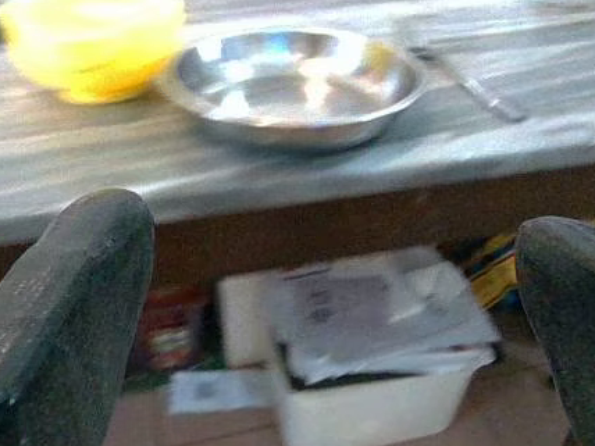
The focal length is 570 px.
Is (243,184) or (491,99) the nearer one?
(243,184)

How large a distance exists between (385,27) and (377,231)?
258 millimetres

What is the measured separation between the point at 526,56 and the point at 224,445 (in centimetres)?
79.8

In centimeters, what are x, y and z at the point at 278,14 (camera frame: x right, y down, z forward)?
(-1.9, -20.8, 55.4)

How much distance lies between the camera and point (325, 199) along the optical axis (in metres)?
0.321

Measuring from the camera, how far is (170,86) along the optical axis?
0.332m

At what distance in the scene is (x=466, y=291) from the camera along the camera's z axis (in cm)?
91.1

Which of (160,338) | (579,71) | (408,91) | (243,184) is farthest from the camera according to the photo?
(160,338)

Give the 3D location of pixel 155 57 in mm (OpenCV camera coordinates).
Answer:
(-89, -103, 348)

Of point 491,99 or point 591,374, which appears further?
point 491,99

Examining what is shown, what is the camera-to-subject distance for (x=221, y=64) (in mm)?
380

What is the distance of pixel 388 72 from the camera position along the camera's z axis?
0.385 metres

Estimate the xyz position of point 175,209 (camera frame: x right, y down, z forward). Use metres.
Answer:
(-0.063, -0.008, 0.295)

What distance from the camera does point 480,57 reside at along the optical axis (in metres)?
0.465

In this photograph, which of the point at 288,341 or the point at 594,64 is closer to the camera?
the point at 594,64

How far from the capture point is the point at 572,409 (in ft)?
0.280

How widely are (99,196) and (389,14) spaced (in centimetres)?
53.2

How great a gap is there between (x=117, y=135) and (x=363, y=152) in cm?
14.7

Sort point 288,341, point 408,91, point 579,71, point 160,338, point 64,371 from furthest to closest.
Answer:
point 160,338 > point 288,341 > point 579,71 > point 408,91 > point 64,371

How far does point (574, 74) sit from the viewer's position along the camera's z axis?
0.443 metres

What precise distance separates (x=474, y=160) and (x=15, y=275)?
11.82 inches

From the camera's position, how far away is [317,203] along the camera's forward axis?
1.055 ft

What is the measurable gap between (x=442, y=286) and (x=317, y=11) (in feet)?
1.663
